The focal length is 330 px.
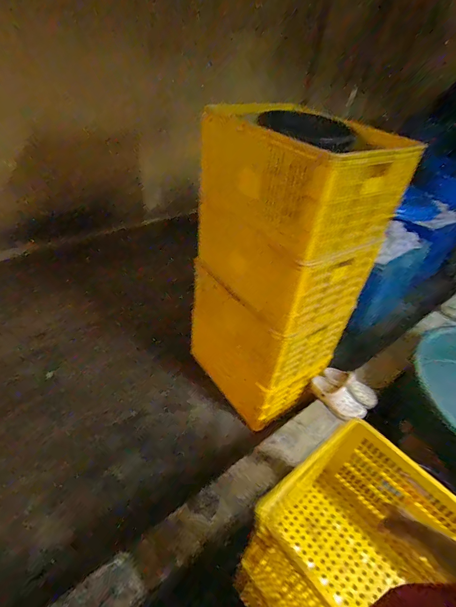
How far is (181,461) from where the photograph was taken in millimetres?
1313

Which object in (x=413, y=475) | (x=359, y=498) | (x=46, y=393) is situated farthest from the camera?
(x=46, y=393)

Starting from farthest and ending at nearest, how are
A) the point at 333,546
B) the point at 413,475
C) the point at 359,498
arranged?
the point at 359,498
the point at 333,546
the point at 413,475

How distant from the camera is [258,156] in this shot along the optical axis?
0.906 m

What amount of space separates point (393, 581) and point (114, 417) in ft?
3.529

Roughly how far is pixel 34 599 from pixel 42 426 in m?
0.467

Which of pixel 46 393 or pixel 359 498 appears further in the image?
pixel 46 393

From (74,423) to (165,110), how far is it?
1172mm

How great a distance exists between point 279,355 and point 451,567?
759 mm

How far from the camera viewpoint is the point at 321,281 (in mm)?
1094

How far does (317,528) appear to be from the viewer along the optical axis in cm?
98.6

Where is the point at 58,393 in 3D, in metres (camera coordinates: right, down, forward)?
(-0.668, 0.358, 1.311)

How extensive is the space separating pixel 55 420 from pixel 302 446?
3.018 feet

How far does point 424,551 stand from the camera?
3.126 ft

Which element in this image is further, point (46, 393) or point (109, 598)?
point (46, 393)

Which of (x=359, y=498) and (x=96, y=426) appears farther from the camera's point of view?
(x=96, y=426)

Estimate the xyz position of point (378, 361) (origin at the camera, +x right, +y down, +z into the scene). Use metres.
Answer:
(0.698, 0.268, 1.539)

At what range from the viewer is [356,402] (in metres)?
1.403

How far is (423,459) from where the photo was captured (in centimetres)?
124.6

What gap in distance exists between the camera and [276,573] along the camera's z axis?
0.784m

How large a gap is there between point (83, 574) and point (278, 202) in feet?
3.827

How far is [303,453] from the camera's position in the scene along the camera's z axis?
1.257 meters

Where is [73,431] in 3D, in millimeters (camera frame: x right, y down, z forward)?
(-564, 466, 1209)
